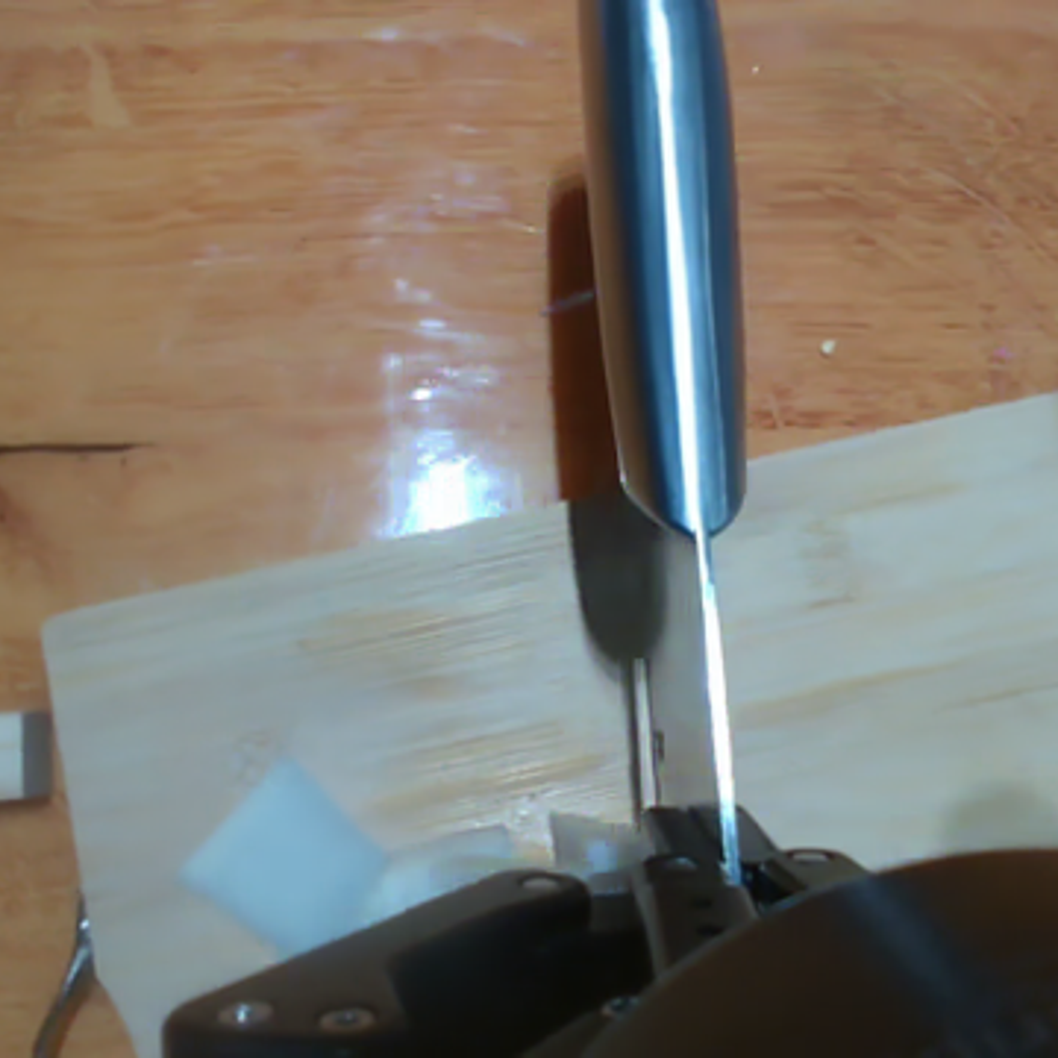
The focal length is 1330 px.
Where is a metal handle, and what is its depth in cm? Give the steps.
Position in the image: (665, 216)
Endpoints: (596, 270), (740, 261)
Size in pixels = √((740 − 596)² + (270 − 261)²) = 144 px
Real size ≈ 2.0 cm
Distance from the camera = focal length × real size ÷ size in pixels = 1330 × 2.0 ÷ 144 = 18.5 cm
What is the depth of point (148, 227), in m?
0.32
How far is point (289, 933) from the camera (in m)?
0.27
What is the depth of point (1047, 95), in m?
0.32
